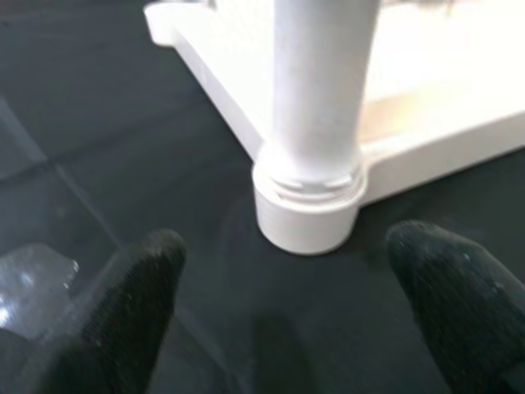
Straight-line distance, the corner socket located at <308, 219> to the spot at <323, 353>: 2 inches.
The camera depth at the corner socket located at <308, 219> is 6 inches.
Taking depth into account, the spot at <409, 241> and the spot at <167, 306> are 3 inches apart.
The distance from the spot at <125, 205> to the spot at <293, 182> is 4 inches.
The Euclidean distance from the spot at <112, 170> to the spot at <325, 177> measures 6 inches.
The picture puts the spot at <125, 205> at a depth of 8 inches.
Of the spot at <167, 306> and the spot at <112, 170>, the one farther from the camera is the spot at <112, 170>.
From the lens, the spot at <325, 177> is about 6 inches away.
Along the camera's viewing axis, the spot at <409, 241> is 4 inches out.
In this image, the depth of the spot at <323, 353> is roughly 6 inches.
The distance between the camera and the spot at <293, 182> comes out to 6 inches.
